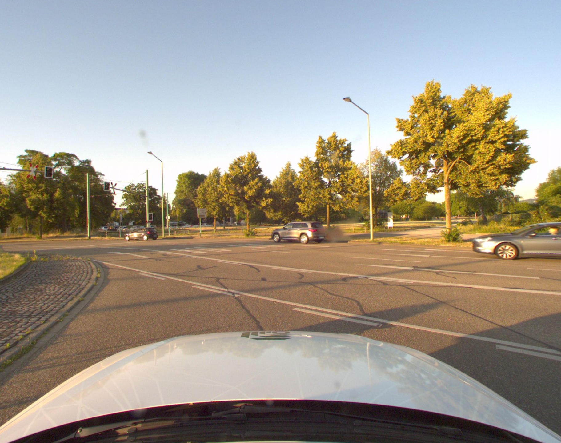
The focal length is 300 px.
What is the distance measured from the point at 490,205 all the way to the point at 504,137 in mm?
31450

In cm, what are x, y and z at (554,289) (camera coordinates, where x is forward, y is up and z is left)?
(691, -145, -593)

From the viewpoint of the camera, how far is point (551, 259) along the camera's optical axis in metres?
12.1

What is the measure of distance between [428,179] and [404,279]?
15141 millimetres

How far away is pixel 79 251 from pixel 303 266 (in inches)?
583

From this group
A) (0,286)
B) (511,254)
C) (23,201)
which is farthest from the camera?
(23,201)

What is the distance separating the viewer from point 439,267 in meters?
10.1

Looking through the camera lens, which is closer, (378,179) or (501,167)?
(501,167)

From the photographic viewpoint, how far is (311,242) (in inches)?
849

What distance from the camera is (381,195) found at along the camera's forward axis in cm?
3049

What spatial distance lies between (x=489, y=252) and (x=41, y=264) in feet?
58.1

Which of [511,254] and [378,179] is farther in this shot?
[378,179]

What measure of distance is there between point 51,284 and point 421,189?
20665mm

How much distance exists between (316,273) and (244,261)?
3.71 m

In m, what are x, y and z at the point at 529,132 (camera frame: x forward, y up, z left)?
(18.90, 5.29, -14.89)

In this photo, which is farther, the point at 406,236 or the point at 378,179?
the point at 378,179

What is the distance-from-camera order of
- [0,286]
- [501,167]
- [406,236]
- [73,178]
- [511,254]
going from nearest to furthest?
[0,286] → [511,254] → [501,167] → [406,236] → [73,178]

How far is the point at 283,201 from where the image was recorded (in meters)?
33.3

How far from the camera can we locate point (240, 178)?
105 ft

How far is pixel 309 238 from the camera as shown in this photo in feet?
70.6

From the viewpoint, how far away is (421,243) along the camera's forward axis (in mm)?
19007

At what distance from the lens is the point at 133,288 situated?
6.81 metres

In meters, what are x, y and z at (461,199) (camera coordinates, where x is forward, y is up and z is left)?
(45.58, 3.17, -26.39)
